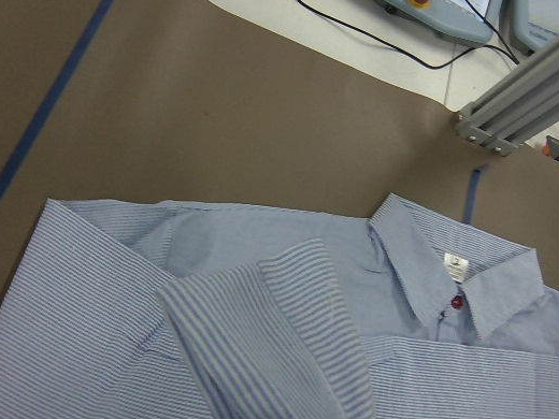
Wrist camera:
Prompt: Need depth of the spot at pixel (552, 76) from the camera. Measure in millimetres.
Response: Around 421 millimetres.

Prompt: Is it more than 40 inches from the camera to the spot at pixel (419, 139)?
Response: No

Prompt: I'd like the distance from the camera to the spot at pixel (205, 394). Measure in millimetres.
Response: The spot at pixel (205, 394) sits about 163 millimetres away.

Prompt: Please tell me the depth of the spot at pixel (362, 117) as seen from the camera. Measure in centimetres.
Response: Its depth is about 50.1 centimetres.

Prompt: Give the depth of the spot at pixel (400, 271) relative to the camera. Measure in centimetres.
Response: Its depth is about 44.7 centimetres.

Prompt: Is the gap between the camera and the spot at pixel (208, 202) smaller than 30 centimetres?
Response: No

